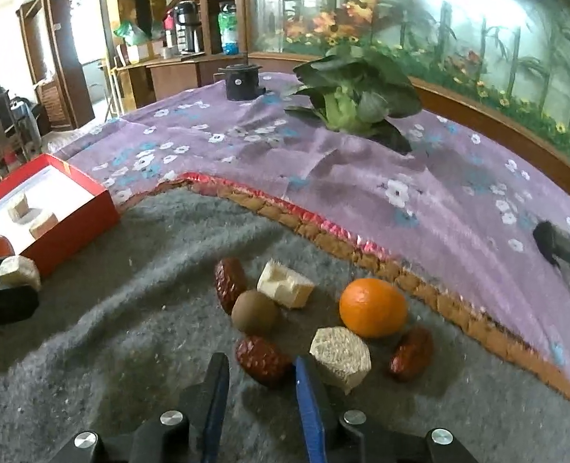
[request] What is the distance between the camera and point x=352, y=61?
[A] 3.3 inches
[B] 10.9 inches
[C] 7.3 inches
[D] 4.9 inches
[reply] [B]
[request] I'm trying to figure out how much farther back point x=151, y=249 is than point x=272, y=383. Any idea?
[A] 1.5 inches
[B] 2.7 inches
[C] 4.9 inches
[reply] [B]
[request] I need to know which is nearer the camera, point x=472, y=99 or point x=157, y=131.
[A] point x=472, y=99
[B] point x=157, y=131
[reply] [B]
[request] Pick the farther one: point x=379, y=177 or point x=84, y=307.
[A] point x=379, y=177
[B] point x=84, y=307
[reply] [A]
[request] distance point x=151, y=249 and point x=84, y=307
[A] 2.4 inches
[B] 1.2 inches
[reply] [A]
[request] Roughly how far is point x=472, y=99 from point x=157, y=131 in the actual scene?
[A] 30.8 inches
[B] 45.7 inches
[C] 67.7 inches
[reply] [B]
